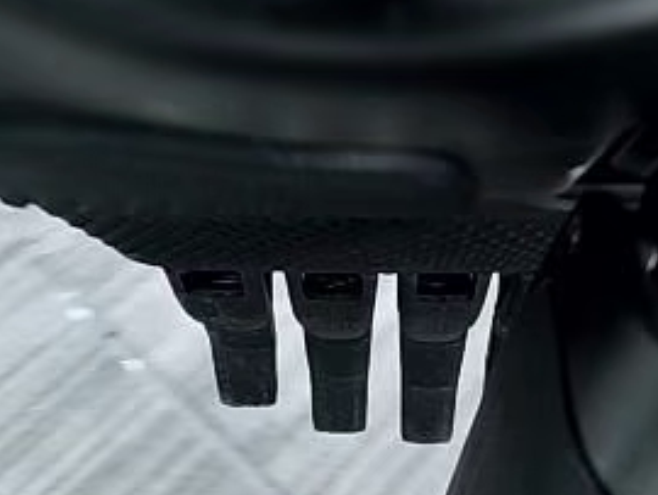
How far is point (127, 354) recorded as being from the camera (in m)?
0.619

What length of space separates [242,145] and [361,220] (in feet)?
0.068

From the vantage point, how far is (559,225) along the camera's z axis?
7.2 cm

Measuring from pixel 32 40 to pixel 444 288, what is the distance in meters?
0.078

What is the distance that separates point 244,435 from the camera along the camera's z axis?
61.7cm

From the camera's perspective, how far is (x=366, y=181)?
0.061 meters

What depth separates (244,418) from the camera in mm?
622

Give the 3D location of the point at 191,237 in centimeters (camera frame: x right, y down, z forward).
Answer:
(-1.5, -0.1, 8.6)

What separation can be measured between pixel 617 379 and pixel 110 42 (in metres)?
0.044

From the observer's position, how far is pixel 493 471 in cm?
6.5

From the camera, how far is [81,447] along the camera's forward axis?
1.905 feet

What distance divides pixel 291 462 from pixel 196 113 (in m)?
0.592

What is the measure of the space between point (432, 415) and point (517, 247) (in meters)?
0.097

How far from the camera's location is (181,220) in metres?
0.082

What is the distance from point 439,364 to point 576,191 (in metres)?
0.091

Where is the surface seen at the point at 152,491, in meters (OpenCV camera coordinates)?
(-0.142, 0.193, 0.580)

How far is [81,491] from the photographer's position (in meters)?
0.567

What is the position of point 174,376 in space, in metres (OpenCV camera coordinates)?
(-0.128, 0.108, 0.621)
